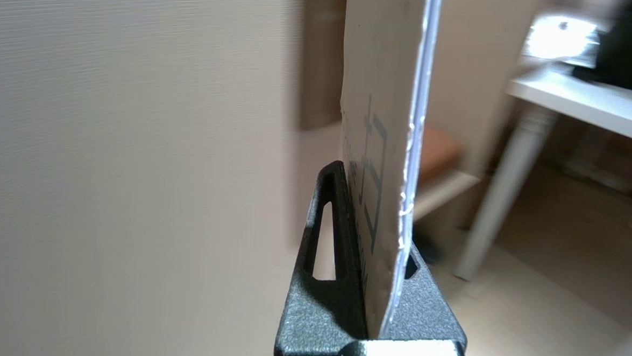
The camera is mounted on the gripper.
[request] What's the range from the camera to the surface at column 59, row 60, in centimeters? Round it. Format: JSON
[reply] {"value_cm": 19}
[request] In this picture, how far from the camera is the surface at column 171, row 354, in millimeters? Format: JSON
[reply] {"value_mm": 364}
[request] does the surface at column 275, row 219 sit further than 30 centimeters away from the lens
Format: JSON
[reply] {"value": true}
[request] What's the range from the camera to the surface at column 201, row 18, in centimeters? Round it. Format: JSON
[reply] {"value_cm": 23}
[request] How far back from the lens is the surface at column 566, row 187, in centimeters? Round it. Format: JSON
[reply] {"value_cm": 168}
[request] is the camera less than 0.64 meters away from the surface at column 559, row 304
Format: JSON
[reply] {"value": false}
